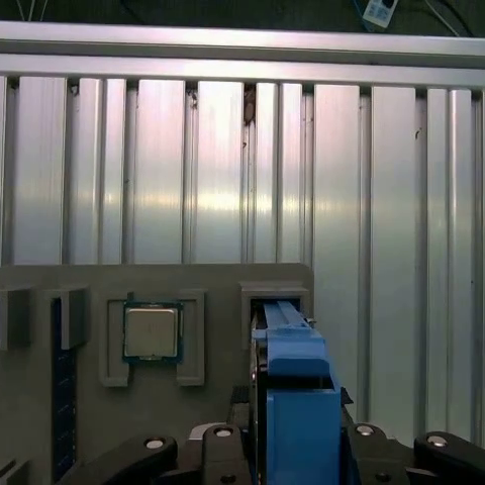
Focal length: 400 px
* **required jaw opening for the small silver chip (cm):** 3.3
